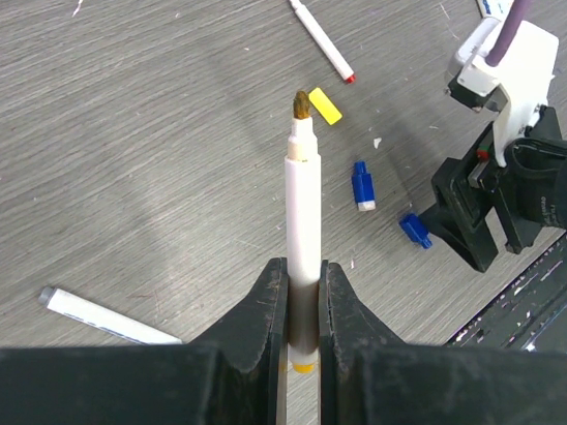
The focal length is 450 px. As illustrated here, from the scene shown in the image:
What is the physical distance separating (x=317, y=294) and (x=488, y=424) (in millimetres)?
78

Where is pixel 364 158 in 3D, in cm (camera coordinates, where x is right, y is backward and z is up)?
(6.9, -37.4, 4.5)

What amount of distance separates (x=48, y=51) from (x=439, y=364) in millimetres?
323

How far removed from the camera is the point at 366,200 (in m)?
0.359

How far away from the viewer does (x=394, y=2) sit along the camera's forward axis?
0.393m

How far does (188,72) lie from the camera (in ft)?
1.058

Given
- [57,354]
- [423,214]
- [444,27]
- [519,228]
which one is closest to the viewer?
[57,354]

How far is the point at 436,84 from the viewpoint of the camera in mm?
407

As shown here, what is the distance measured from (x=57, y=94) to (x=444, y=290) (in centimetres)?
34.3

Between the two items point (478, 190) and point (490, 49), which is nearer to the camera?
point (490, 49)

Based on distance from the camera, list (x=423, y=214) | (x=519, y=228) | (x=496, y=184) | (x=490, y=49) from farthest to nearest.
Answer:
(x=423, y=214), (x=519, y=228), (x=496, y=184), (x=490, y=49)

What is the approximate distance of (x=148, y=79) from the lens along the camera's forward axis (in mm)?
312

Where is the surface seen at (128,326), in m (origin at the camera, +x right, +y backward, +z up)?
(-0.100, -0.294, -0.074)

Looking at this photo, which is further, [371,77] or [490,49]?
[371,77]

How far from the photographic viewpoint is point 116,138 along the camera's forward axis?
0.302m

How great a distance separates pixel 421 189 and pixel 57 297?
0.970ft

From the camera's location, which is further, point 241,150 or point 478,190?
point 241,150

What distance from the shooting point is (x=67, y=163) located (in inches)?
11.45

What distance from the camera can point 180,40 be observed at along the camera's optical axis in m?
0.321

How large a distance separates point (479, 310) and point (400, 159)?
0.544 feet

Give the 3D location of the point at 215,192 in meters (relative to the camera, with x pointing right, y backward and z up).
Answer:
(-0.048, -0.326, 0.014)

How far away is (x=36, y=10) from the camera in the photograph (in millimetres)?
288

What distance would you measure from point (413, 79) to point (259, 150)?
0.537ft
